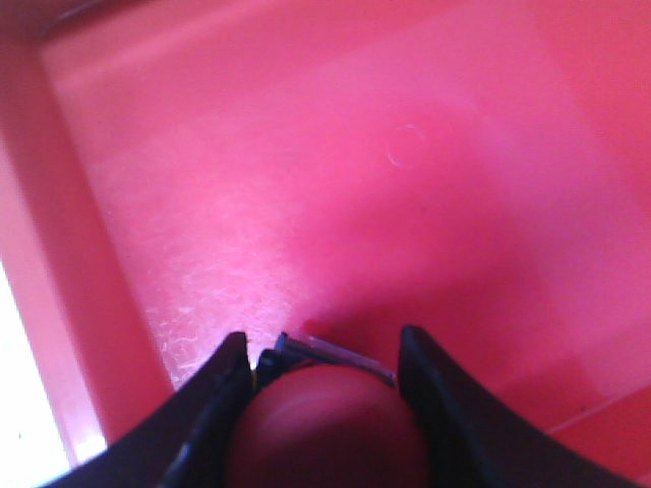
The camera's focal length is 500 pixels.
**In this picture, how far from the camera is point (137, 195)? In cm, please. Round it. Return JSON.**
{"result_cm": 19}

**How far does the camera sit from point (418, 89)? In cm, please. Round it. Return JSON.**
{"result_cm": 19}

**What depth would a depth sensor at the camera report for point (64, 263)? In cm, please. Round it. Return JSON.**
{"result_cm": 16}

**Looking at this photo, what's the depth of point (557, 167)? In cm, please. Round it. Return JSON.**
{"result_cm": 18}

